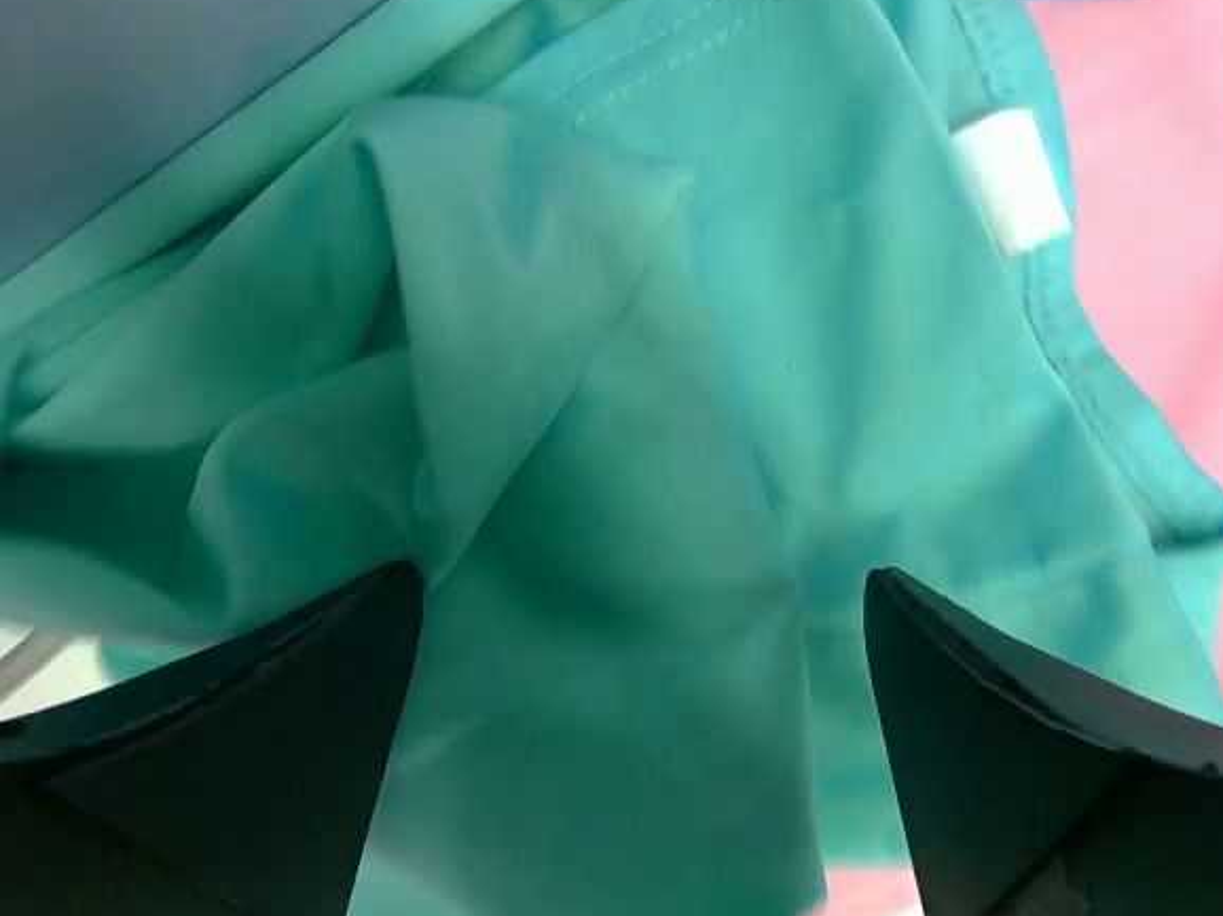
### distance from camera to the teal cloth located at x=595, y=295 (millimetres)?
Approx. 141 millimetres.

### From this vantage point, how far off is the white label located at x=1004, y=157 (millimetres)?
Approx. 163 millimetres.

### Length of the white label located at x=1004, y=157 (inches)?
Approx. 1.1 inches.

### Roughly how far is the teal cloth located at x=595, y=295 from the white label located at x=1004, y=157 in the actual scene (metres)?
Approx. 0.087 metres.

